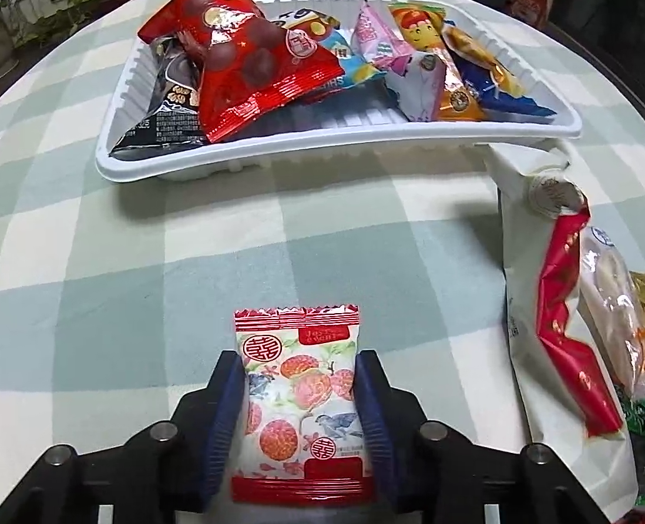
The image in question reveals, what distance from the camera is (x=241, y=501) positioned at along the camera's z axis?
103 millimetres

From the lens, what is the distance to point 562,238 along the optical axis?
116 millimetres

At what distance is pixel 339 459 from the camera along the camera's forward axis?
10.3cm

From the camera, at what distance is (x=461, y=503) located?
0.05m

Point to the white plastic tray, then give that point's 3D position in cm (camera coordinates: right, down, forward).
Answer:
(308, 141), at (-0.6, -5.3, 15.4)

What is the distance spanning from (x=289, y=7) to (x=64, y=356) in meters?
0.31

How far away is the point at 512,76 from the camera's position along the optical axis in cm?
20.1

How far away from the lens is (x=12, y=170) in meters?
0.18

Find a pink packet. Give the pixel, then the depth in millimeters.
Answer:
[376, 38], 208 millimeters

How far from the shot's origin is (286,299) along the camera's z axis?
14.5 cm

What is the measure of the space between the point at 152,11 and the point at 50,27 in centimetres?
183.9

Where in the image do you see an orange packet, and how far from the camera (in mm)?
(443,65), 171 mm

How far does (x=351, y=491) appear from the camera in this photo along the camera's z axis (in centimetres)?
10.0

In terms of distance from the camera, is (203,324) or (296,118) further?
(296,118)

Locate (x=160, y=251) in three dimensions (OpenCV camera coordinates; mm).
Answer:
(-74, -5, 155)

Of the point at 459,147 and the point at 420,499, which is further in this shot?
the point at 459,147

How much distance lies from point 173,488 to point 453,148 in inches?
8.25

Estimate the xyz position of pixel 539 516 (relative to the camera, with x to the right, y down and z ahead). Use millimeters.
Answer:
(43, 48, 47)

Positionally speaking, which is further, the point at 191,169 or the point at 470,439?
the point at 191,169

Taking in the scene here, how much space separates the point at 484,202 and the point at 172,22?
200 millimetres
